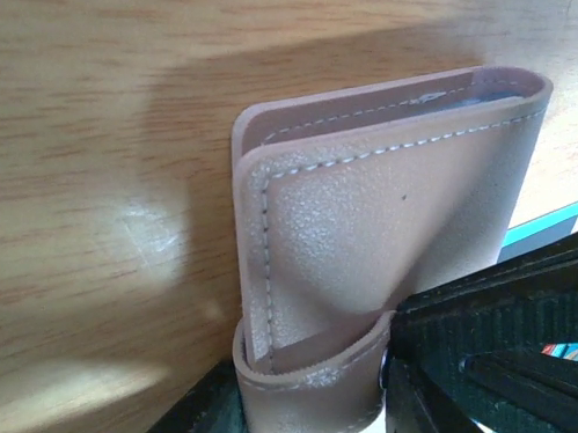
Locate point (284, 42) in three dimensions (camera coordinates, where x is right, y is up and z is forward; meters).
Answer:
(-0.001, 0.027, 0.069)

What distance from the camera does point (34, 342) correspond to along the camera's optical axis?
0.220 feet

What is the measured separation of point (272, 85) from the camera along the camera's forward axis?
0.072 m

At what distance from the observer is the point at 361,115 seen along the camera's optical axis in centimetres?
8.2

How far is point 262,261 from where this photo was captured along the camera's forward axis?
71mm

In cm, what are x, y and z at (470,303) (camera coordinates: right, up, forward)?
(3.3, -1.6, 8.1)

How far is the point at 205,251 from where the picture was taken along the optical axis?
0.257 ft

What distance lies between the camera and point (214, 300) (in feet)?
0.278

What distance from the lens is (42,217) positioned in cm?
6.0

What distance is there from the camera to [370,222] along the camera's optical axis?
78mm

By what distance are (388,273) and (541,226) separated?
0.115 meters

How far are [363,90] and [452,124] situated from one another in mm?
17

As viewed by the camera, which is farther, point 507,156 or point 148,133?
point 507,156

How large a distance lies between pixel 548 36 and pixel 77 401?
133mm

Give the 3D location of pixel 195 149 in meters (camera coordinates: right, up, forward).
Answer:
(-0.014, 0.010, 0.069)

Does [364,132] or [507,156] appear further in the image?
[507,156]

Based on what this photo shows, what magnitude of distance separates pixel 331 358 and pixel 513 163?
0.179 feet

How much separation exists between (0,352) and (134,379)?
2.4 centimetres

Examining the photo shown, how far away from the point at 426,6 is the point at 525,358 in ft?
0.239

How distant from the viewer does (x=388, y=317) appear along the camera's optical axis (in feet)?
0.302
